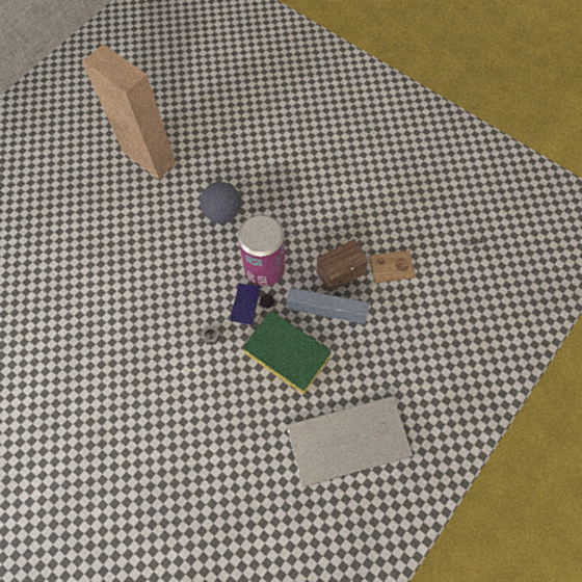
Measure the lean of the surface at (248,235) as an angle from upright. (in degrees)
90
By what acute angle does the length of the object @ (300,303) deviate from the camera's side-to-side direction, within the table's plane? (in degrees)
12
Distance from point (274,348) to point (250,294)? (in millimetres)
98
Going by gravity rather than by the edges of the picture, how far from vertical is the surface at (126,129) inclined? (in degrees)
0
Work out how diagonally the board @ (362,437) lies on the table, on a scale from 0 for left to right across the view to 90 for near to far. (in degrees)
15
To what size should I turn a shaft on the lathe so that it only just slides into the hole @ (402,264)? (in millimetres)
23
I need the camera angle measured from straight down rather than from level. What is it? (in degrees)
22
